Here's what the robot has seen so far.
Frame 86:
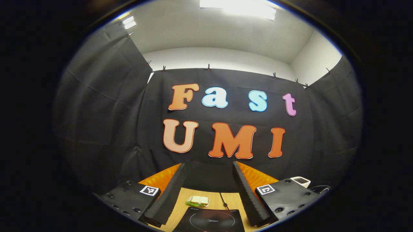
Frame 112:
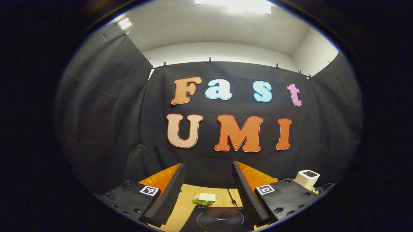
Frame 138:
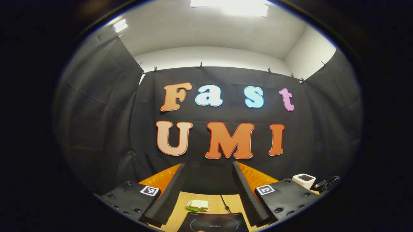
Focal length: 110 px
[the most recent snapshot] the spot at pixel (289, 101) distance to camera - 0.70 m
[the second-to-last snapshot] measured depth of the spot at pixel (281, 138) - 0.61 m
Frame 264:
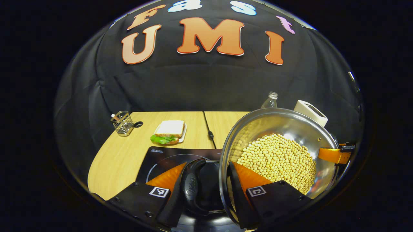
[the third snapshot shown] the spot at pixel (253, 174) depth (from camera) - 0.10 m
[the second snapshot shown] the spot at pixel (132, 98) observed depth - 0.75 m
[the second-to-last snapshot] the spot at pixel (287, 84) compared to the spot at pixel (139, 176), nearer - the spot at pixel (139, 176)
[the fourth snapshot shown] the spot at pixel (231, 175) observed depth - 0.10 m
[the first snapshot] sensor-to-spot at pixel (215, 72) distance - 0.95 m
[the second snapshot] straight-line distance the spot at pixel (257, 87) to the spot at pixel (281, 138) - 0.50 m
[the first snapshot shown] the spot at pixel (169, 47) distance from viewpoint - 2.07 m
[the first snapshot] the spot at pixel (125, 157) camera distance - 0.59 m
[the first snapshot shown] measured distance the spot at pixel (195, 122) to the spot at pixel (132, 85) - 0.74 m
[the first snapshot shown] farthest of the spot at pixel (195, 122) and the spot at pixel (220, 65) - the spot at pixel (220, 65)
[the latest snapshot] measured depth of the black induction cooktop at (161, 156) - 0.27 m
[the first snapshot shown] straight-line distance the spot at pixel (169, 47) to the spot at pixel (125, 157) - 2.91 m
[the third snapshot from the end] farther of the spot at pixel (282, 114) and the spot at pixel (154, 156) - the spot at pixel (154, 156)
